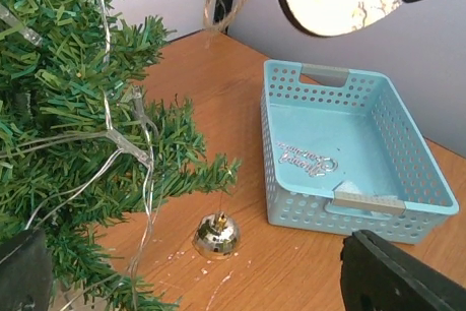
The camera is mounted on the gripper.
In the camera's view, which direction should the gripper travel to get farther from the tree, right or left?
right
On which side of the tree, left or right as the camera sees it, should a brace go so it doesn't tip when the gripper pulls it sideways?
right
